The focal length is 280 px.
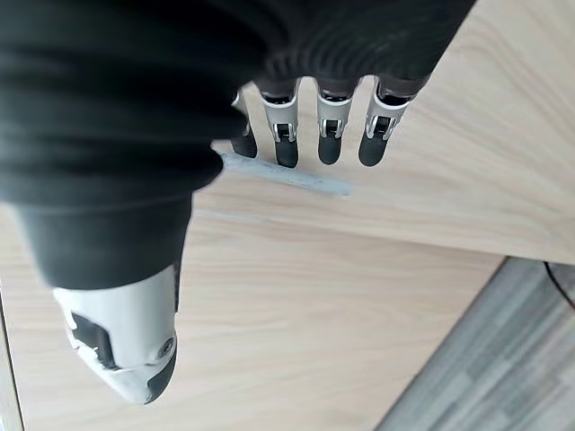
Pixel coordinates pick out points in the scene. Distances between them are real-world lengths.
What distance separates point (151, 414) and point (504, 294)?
76.4cm

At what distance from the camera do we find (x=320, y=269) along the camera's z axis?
15.52 inches

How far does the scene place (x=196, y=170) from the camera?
60 mm

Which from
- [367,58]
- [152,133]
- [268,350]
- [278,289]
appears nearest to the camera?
[152,133]

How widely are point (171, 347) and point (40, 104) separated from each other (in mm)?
56

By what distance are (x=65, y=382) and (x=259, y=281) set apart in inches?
9.97

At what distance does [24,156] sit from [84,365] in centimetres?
38.1

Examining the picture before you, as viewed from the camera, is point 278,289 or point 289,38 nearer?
point 289,38

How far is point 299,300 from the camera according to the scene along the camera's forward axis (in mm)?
412

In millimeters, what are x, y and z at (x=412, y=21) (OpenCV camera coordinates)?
(32, -48, 66)

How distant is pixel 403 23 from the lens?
66 millimetres

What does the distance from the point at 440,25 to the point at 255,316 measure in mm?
375

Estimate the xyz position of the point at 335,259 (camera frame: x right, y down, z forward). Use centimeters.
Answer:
(8.7, 4.4, 39.4)

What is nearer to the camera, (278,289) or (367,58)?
(367,58)

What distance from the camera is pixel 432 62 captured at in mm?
80

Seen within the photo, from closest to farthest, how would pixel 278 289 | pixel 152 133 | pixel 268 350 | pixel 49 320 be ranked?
pixel 152 133, pixel 49 320, pixel 278 289, pixel 268 350

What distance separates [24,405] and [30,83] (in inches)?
17.62

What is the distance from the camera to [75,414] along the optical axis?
36.3 cm

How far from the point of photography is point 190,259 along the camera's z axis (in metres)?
0.302

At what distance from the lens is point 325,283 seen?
0.414m

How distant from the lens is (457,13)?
64 millimetres

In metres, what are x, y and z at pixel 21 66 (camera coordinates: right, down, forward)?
(-0.034, -0.022, 0.038)

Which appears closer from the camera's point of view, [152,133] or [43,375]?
[152,133]
